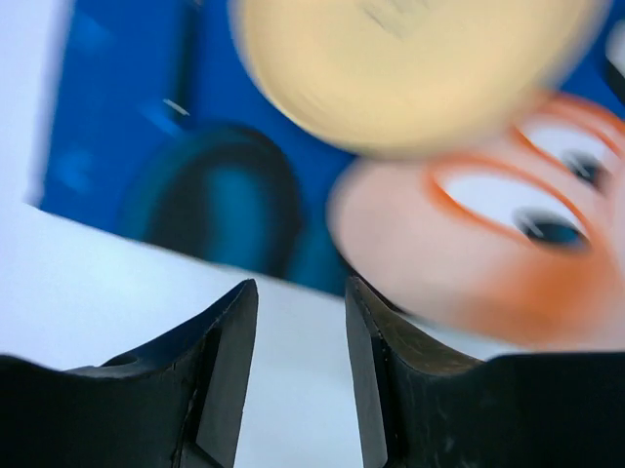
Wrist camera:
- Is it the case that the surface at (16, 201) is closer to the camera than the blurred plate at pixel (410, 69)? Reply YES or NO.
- NO
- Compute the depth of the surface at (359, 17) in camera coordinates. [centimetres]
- About 23.1 centimetres
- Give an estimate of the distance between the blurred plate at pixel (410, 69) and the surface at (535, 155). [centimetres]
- About 8.5 centimetres
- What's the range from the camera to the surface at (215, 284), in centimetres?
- About 27.2 centimetres
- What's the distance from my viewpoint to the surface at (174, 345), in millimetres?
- About 84 millimetres
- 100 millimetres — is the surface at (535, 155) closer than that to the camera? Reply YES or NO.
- NO
